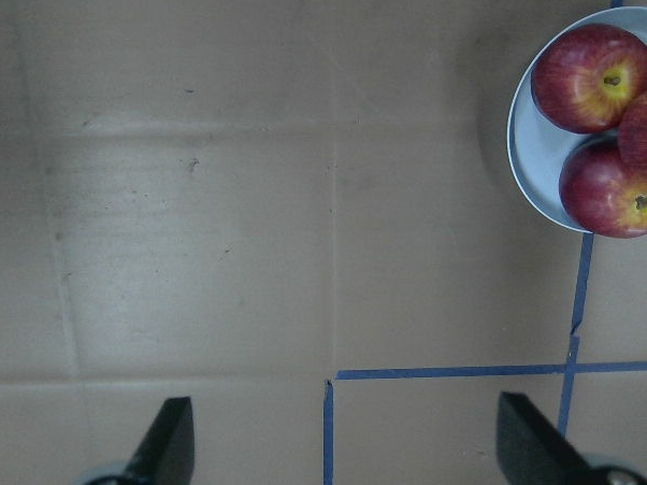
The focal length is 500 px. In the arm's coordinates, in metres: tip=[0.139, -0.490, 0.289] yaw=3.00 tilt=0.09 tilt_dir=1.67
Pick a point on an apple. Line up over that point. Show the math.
Apple: at (590, 71)
Spot straight below the gripper: (314, 231)
Error right in the image ≈ 0.191 m
Error up in the image ≈ 0.124 m
Image right, in the arm's axes = (cos(yaw), sin(yaw)) = (cos(3.00), sin(3.00)) = (-0.990, 0.141)
Image up, in the arm's axes = (-sin(yaw), cos(yaw)) = (-0.141, -0.990)
Move = error right × image right + error up × image up = 0.191 × (-0.990, 0.141) + 0.124 × (-0.141, -0.990) = (-0.207, -0.096) m
Goal = tip + move = (0.139, -0.490) + (-0.207, -0.096) = (-0.068, -0.586) m
Length of the move = √((-0.207)² + (-0.096)²) = 0.228 m
Lined up before the move (within 0.02 m)? 0.228 ≥ 0.02, so no
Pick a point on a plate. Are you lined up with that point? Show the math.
Plate: at (541, 146)
Spot straight below the gripper: (314, 231)
Error right in the image ≈ 0.193 m
Error up in the image ≈ 0.071 m
Image right, in the arm's axes = (cos(yaw), sin(yaw)) = (cos(3.00), sin(3.00)) = (-0.990, 0.141)
Image up, in the arm's axes = (-sin(yaw), cos(yaw)) = (-0.141, -0.990)
Move = error right × image right + error up × image up = 0.193 × (-0.990, 0.141) + 0.071 × (-0.141, -0.990) = (-0.201, -0.043) m
Goal = tip + move = (0.139, -0.490) + (-0.201, -0.043) = (-0.062, -0.533) m
Length of the move = √((-0.201)² + (-0.043)²) = 0.206 m
Lined up (within 0.02 m)? 0.206 ≥ 0.02, so no
